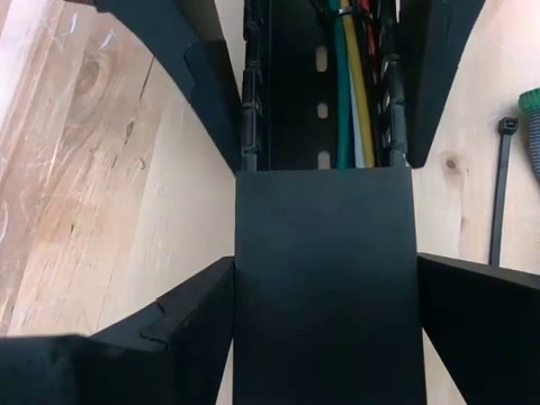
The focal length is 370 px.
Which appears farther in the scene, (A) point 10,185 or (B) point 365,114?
(A) point 10,185

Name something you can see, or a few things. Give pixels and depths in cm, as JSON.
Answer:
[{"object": "slotted duct", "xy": [321, 91], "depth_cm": 13.6}]

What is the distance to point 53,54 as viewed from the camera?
0.566ft

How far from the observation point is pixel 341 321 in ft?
0.288

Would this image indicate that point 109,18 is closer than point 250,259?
No

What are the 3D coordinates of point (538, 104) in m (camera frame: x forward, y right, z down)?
(0.136, 0.105, -0.038)

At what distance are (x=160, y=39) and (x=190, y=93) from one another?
1.6 centimetres

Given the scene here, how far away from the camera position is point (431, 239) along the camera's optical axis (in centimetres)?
14.0

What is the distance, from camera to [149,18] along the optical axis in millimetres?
94

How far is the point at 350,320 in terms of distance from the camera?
8.8 cm

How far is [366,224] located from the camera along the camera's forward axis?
0.092 metres

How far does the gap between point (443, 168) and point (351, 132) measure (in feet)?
0.161

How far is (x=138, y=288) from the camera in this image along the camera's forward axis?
14.5cm

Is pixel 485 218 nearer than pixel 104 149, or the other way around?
pixel 485 218

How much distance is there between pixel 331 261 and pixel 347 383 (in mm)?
29

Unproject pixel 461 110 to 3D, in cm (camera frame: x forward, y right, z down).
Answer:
(15.1, 8.2, -3.9)

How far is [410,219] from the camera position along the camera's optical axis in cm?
9.2

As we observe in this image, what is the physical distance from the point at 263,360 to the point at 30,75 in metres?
0.166
